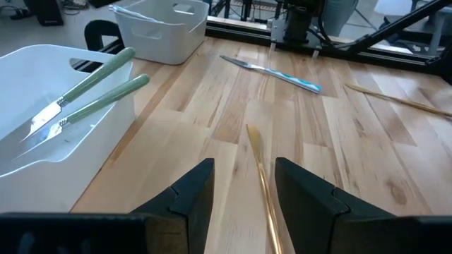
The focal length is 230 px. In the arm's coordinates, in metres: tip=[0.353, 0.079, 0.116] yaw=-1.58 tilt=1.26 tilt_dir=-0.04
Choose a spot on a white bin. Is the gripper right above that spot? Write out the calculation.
White bin: pixel (42, 151)
Where the gripper would land: below the image
Gap right in the image ~ -0.212 m
Gap up in the image ~ 0.115 m
Image right, in the arm's axes = (cos(yaw), sin(yaw)) = (cos(-1.58), sin(-1.58)) = (-0.009, -1.000)
Image up, in the arm's axes = (-sin(yaw), cos(yaw)) = (1.000, -0.009)
Move = gap right * image right + gap up * image up = -0.212 * (-0.009, -1.000) + 0.115 * (1.000, -0.009) = (0.117, 0.211) m
New position = tip + move = (0.353, 0.079) + (0.117, 0.211) = (0.470, 0.290) m
Distance to move = sqrt(0.117**2 + 0.211**2) = 0.241 m
Lined up (within 0.02 m)? 0.241 >= 0.02, so no
